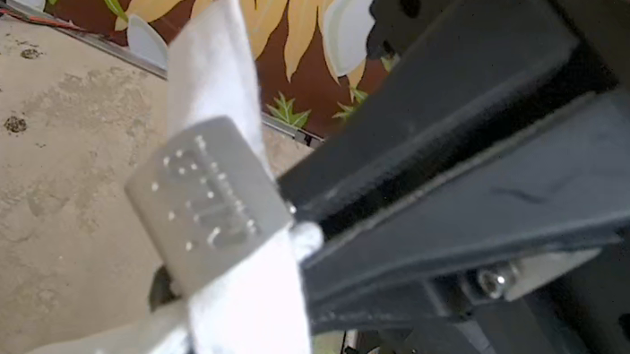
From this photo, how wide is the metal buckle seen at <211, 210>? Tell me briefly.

2.0cm, roughly.

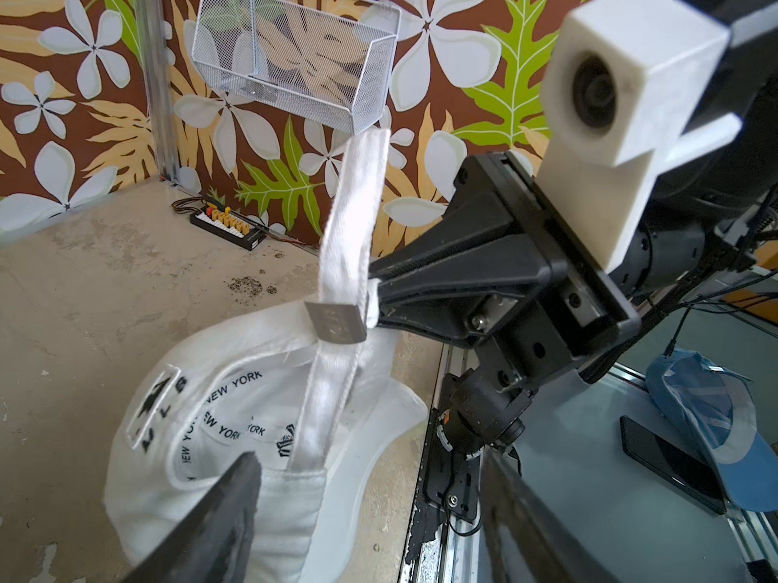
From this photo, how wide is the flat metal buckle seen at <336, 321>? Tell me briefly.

1.9cm, roughly.

